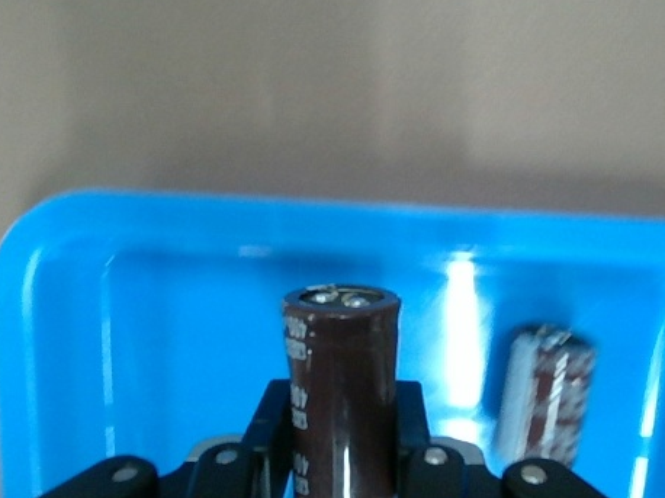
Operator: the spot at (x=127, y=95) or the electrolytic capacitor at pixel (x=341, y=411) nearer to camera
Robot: The electrolytic capacitor at pixel (x=341, y=411).
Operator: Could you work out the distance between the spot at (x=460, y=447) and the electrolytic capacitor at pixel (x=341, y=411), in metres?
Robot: 0.051 metres.
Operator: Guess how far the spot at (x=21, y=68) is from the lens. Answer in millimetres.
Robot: 204 millimetres.
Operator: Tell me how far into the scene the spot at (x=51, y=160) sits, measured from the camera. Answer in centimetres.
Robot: 21.0 centimetres.
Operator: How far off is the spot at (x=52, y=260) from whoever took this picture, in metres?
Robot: 0.188 metres.
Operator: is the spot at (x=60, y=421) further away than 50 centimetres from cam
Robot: No.
